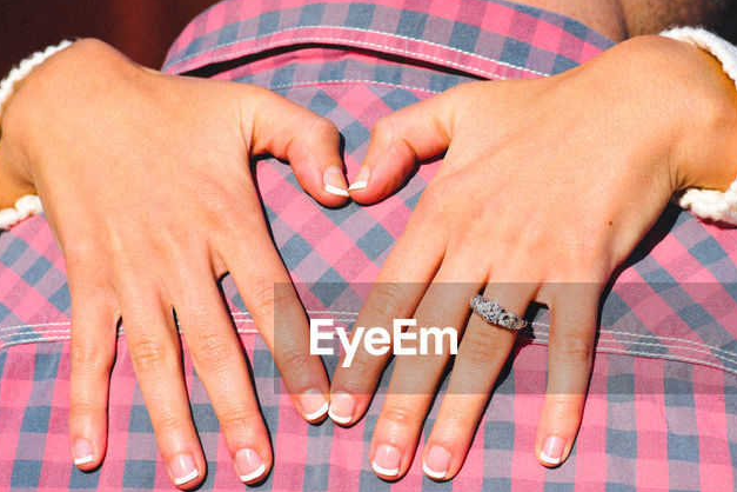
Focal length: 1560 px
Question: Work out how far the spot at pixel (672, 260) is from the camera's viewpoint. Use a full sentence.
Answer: The photo places the spot at pixel (672, 260) at a depth of 58.3 cm.

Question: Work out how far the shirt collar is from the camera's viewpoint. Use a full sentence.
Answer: The photo places the shirt collar at a depth of 62.5 cm.

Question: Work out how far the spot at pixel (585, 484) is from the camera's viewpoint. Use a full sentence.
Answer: The photo places the spot at pixel (585, 484) at a depth of 55.5 cm.

